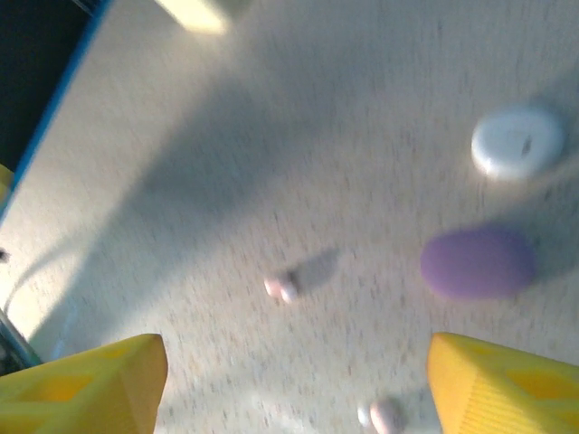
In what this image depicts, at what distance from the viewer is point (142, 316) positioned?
35.4 cm

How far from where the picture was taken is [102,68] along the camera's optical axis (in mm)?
568

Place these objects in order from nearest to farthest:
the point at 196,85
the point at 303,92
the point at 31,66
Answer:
1. the point at 303,92
2. the point at 196,85
3. the point at 31,66

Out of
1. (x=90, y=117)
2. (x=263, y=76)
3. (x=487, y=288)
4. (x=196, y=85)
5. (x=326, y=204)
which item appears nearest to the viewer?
(x=487, y=288)

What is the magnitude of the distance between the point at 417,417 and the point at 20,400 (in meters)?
0.214

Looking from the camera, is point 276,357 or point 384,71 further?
point 384,71

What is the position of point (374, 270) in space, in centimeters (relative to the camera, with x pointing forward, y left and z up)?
(25.3, -5.9, -3.6)

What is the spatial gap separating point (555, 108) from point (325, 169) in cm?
16.2

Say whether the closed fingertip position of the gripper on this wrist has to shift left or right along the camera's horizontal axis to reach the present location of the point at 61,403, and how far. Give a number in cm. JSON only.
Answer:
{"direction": "left", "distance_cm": 4.1}

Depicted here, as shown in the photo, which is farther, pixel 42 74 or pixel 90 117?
pixel 42 74

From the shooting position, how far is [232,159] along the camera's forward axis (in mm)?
357

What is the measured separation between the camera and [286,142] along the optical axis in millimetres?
329

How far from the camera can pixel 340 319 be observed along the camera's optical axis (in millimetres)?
254

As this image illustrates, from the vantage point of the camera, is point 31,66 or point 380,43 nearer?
point 380,43

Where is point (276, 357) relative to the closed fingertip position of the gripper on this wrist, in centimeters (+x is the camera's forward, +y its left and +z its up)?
(17.7, 1.2, -7.0)

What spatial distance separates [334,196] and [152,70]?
35.7 centimetres

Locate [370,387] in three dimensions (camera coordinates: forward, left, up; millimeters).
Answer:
(231, -52, -109)

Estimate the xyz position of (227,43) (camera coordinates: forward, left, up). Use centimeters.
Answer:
(41.9, 7.5, 21.0)

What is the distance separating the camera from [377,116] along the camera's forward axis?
288 mm

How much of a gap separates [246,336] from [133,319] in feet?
0.471

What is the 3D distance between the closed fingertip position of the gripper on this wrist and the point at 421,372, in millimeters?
161

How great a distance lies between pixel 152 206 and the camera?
15.70 inches

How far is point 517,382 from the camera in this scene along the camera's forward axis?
6.9 centimetres

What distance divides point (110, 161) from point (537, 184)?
471 mm

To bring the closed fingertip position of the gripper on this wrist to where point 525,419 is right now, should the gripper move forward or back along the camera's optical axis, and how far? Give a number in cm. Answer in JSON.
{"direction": "back", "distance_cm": 3.7}

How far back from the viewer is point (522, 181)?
222 millimetres

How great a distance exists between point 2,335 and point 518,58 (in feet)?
2.117
